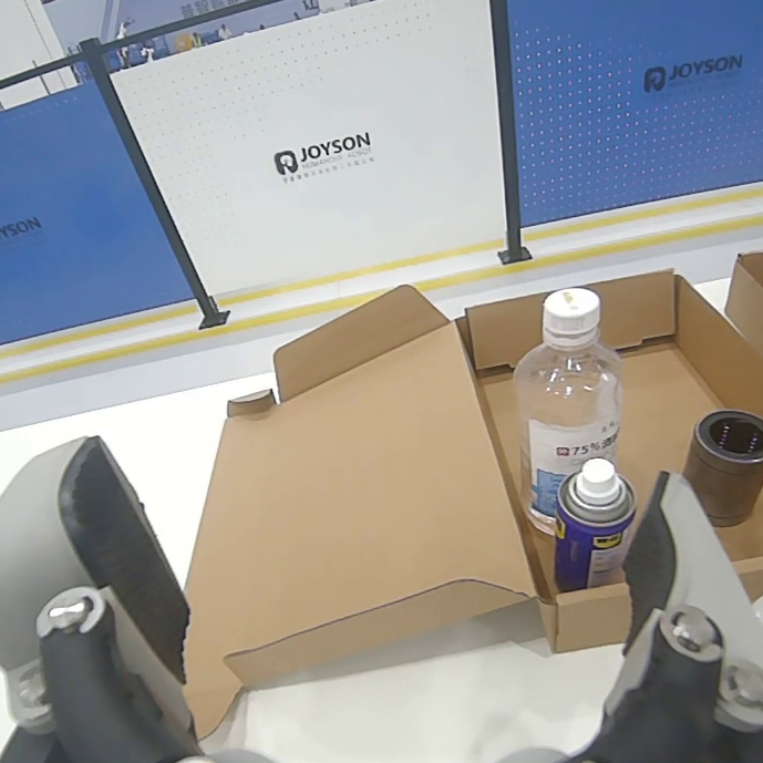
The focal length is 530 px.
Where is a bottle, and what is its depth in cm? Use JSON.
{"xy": [569, 379], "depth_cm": 30.8}
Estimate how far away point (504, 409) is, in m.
0.509
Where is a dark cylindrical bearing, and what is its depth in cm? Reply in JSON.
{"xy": [732, 444], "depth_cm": 35.8}
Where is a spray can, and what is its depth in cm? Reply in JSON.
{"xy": [595, 501], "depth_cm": 29.3}
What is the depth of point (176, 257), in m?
2.383
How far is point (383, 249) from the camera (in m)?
2.432
